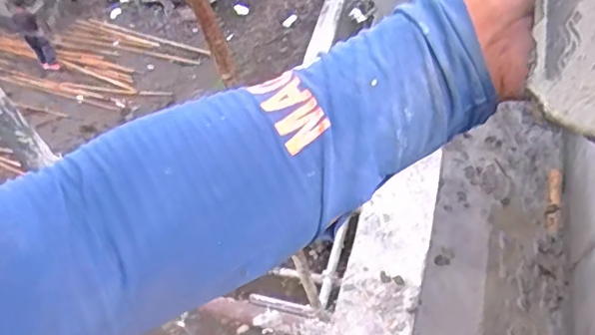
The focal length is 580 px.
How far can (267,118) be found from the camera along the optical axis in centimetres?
27.9

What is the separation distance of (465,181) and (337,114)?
86.7 centimetres

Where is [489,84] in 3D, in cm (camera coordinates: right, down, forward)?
(9.8, -4.3, 29.6)

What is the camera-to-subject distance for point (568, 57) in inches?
9.88

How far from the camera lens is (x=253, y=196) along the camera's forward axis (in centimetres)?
27.6

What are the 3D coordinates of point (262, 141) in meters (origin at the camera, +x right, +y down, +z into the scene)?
(-0.017, -0.012, 0.273)

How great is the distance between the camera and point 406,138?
294 millimetres

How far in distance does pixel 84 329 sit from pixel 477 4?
24.7cm

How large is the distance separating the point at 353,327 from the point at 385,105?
1.321 feet

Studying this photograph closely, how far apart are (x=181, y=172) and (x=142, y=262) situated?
0.045 metres

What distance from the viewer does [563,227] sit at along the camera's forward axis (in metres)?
1.007

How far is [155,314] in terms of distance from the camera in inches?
11.24

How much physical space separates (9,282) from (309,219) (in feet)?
0.444

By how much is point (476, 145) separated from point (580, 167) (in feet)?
0.679

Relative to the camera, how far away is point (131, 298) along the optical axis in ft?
0.891

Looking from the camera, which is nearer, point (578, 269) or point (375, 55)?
point (375, 55)

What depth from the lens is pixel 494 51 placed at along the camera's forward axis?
0.300 metres

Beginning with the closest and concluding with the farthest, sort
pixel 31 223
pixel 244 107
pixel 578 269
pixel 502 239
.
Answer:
1. pixel 31 223
2. pixel 244 107
3. pixel 578 269
4. pixel 502 239

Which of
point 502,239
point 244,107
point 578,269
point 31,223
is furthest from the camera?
point 502,239

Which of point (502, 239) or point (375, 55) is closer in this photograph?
point (375, 55)

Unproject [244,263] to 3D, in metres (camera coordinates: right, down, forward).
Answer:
(-0.026, 0.048, 0.287)

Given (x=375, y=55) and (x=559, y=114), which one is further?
(x=375, y=55)

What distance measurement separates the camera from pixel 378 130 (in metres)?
0.288
